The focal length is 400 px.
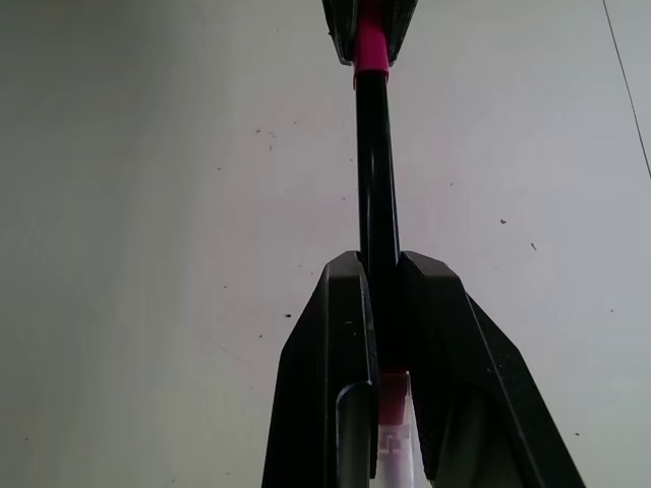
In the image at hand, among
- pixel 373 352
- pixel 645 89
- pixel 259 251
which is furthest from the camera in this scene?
pixel 645 89

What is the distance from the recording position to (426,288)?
7.5 cm

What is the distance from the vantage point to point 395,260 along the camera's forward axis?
0.091 m

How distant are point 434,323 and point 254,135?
155mm

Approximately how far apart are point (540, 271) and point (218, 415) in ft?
0.588

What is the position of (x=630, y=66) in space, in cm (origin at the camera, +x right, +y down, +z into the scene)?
(24.4, -13.9, 31.1)

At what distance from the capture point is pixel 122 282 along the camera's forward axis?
15.7 cm

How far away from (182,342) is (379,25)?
13.0 cm

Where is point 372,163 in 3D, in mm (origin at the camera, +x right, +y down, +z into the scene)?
(13, -20, 98)

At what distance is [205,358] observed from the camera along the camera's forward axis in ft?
0.515

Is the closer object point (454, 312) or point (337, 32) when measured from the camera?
point (454, 312)

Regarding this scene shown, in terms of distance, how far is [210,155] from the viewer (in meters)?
0.187

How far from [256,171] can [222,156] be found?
17 mm

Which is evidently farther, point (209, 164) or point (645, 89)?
point (645, 89)

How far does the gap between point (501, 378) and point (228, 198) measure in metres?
0.146

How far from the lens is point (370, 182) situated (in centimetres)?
9.7

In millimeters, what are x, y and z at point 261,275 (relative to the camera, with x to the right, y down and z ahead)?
(-25, 14, 174)

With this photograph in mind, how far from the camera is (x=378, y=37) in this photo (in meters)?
0.109

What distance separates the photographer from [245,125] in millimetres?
198

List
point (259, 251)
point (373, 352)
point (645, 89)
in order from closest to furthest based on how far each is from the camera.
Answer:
point (373, 352)
point (259, 251)
point (645, 89)

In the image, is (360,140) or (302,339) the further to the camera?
(360,140)

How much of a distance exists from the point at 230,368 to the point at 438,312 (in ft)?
0.367

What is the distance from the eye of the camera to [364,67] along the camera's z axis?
10.6 centimetres
